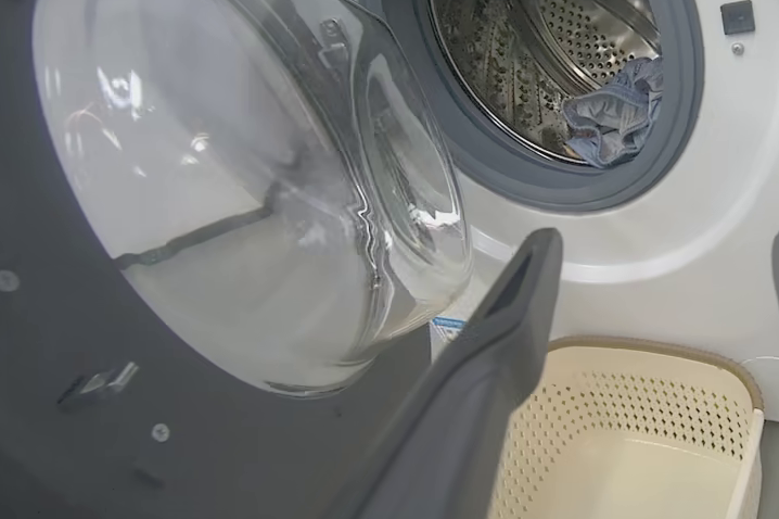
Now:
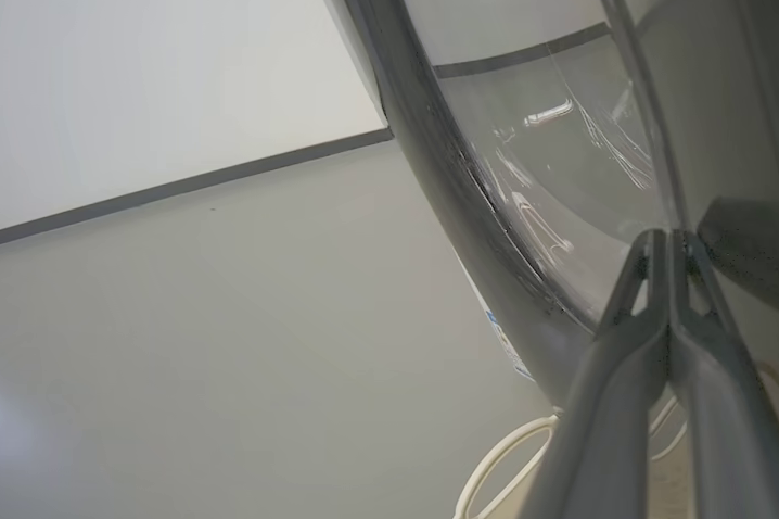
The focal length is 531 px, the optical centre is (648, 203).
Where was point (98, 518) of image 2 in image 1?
out of view
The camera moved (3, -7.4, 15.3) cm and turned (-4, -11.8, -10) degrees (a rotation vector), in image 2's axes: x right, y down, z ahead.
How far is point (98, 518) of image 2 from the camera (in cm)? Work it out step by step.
In image 1: out of view, so can't triangulate
Depth by eye ≈ 66.0 cm
